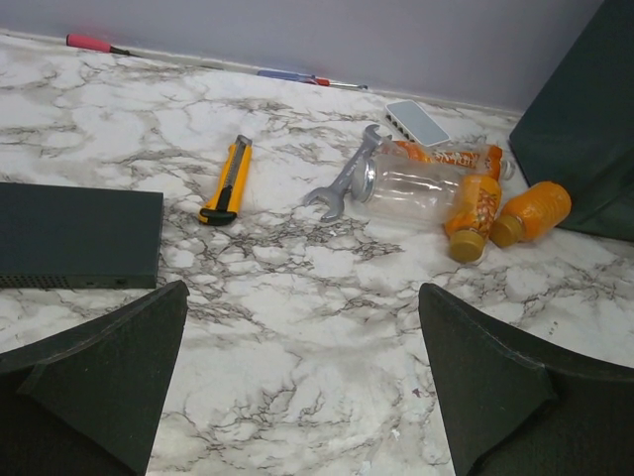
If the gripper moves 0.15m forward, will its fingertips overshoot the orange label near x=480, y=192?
Nope

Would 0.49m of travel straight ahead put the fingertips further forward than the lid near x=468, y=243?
Yep

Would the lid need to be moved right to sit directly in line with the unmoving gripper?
Nope

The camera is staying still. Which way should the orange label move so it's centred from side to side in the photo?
Left

